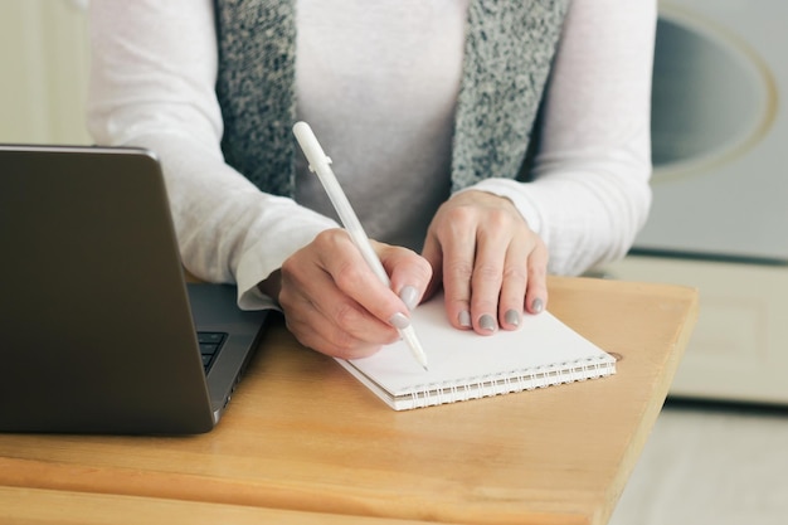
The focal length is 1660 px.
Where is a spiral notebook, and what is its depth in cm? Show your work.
Pixel: (478, 360)
Edge pixels: (348, 370), (609, 355)
Apparent span = sqrt((609 - 348)^2 + (370 - 355)^2) = 261 px
Actual span: about 13.2 cm
Distance = focal length * actual span / apparent span = 1660 * 13.2 / 261 = 84.0 cm
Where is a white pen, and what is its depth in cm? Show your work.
Pixel: (349, 218)
Edge pixels: (298, 122), (424, 369)
Apparent span = sqrt((424 - 298)^2 + (369 - 122)^2) = 277 px
Actual span: about 14.3 cm
Distance = focal length * actual span / apparent span = 1660 * 14.3 / 277 = 85.7 cm
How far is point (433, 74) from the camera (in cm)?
114.4
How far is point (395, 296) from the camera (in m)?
0.826
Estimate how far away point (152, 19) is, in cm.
109.7
